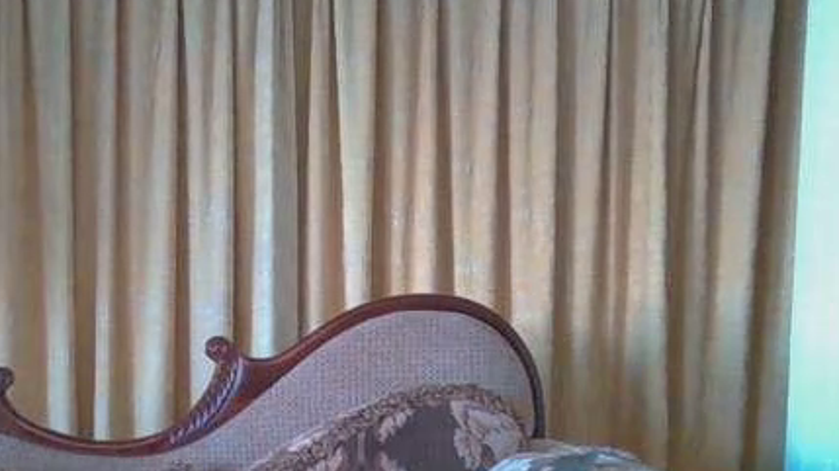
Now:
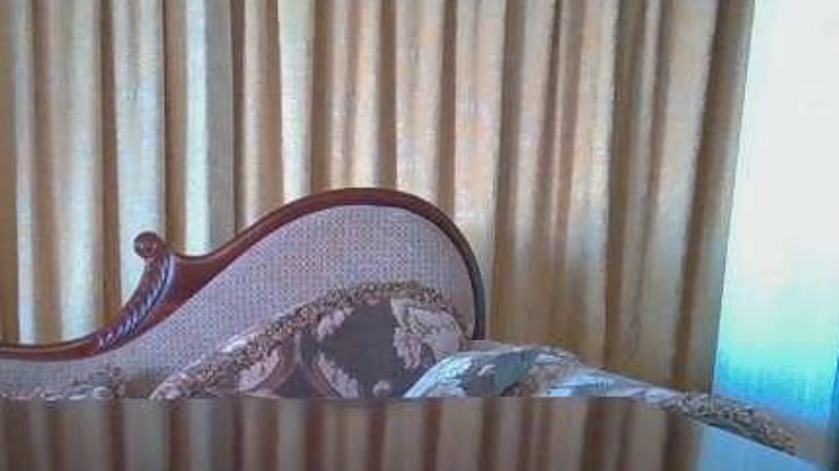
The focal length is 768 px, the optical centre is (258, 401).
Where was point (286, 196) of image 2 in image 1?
[348, 302]
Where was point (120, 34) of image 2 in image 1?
[194, 155]
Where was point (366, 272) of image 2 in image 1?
[426, 374]
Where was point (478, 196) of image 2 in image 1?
[534, 298]
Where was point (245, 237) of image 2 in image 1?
[309, 341]
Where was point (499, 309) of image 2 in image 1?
[559, 409]
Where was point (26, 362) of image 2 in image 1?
[102, 457]
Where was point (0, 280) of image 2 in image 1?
[79, 379]
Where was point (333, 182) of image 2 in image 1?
[393, 288]
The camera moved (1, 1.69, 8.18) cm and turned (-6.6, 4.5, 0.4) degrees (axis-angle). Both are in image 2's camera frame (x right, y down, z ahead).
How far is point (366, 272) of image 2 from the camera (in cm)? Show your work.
Same point in image 1: (426, 374)
Lens distortion: small
Corrected for the turn = (426, 374) rotated by (6.6, -4.5, -0.4) degrees = (365, 285)
Shift in y = 285 - 272 = 13 px
Pixels from centre = 285 - 401 = -116 px
Depth = (focal length × move down - pixels from centre × move ahead) / shift = (768 × 1.69 - (-116) × 8.18) / 13 = (1297.92 - (-948.88)) / 13 = 2246.8 / 13 = 172.8 cm
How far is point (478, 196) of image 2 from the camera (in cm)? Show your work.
Same point in image 1: (534, 298)
Lens distortion: small
Corrected for the turn = (534, 298) rotated by (6.6, -4.5, -0.4) degrees = (472, 208)
Shift in y = 208 - 196 = 12 px
Pixels from centre = 208 - 401 = -193 px
Depth = (focal length × move down - pixels from centre × move ahead) / shift = (768 × 1.69 - (-193) × 8.18) / 12 = (1297.92 - (-1578.74)) / 12 = 2876.66 / 12 = 239.7 cm
